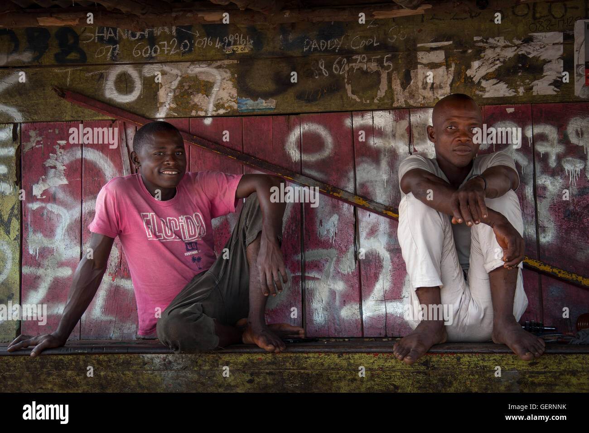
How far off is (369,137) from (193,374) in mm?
1802

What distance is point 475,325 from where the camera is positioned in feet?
8.13

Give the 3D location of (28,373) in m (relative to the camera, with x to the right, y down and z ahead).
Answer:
(-1.29, 0.77, 2.52)

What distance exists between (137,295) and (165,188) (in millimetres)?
619

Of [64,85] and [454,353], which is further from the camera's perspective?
[64,85]

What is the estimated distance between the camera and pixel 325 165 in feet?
11.0

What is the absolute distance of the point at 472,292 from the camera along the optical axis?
2.49 m

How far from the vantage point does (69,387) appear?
253 centimetres

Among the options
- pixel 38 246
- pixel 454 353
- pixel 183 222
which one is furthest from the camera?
pixel 38 246

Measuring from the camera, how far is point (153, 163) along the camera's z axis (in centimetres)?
285

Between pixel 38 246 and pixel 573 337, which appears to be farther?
pixel 38 246

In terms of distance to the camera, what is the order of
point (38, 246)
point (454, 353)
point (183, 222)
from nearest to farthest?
point (454, 353)
point (183, 222)
point (38, 246)

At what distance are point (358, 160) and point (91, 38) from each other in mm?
1961

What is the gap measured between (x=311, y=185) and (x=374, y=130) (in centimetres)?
54

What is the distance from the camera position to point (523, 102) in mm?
3230

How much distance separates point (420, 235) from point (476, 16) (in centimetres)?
172

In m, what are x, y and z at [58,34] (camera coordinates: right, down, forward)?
(-1.59, -1.22, 3.47)

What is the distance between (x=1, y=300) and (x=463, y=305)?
2.90 meters

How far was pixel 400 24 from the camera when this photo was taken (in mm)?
3320

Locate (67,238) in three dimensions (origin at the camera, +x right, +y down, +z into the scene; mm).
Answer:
(-1494, 145, 3412)

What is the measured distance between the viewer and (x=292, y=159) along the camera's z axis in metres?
3.37

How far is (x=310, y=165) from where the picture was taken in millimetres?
3369
